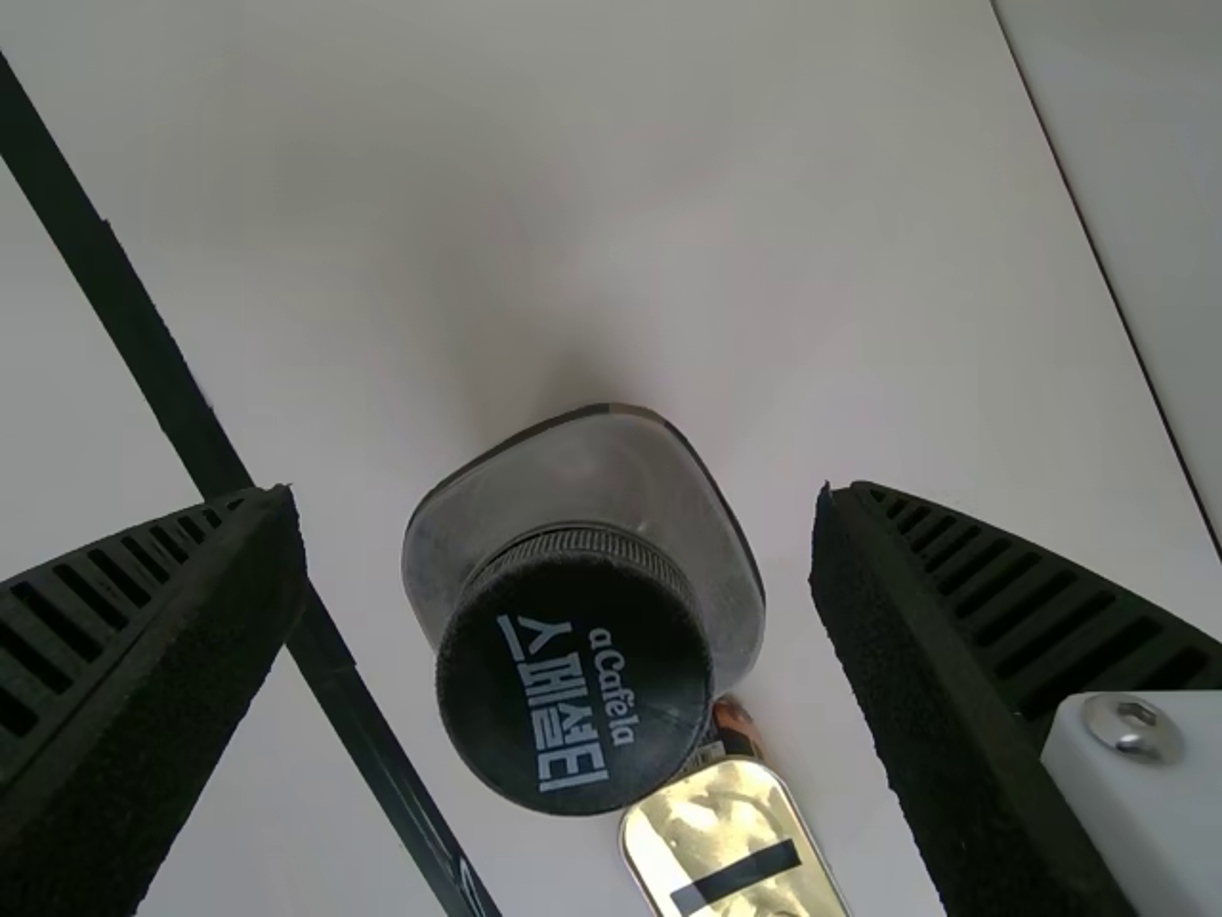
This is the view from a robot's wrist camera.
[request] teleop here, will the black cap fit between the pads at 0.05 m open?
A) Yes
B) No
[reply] A)
